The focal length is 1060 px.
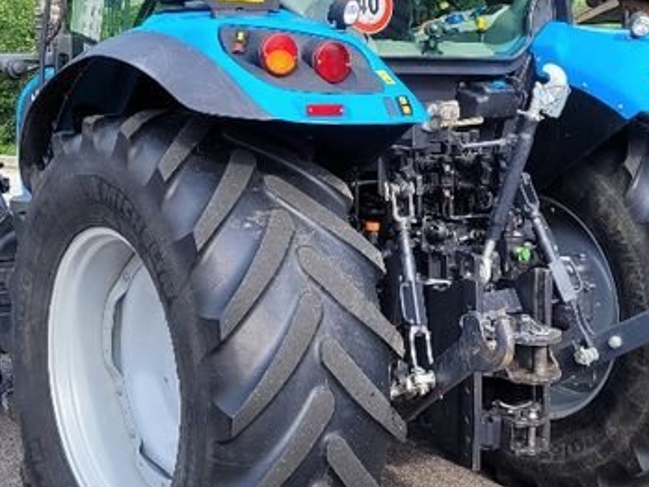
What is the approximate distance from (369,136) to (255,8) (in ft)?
1.50

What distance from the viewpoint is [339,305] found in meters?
2.54

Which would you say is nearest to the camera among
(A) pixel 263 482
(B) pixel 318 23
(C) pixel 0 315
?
(A) pixel 263 482

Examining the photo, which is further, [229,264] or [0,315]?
[0,315]

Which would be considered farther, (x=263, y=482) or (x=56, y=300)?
(x=56, y=300)

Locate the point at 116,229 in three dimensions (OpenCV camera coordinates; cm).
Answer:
(-56, -4, 286)

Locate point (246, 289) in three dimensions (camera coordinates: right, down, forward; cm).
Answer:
(-18, 10, 247)

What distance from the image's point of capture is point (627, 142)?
355cm

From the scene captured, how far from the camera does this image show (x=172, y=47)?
270cm

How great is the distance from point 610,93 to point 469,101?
45cm

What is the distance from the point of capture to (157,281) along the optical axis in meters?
2.66

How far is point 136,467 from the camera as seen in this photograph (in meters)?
3.27

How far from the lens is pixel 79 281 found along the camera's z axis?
3.25 m

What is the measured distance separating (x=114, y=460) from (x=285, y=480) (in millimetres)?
989

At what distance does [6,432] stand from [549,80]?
2817 millimetres

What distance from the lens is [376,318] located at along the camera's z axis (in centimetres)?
257

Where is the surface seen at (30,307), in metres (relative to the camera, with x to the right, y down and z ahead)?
(-0.91, 0.20, 3.27)

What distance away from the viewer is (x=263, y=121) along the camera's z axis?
2673 mm

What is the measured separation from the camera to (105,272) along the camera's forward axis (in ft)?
10.8

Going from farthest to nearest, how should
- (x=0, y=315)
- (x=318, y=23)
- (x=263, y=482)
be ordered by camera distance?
1. (x=0, y=315)
2. (x=318, y=23)
3. (x=263, y=482)

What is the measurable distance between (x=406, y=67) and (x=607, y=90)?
628mm

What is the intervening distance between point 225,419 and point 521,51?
68.5 inches

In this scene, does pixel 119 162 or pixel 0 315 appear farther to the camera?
pixel 0 315
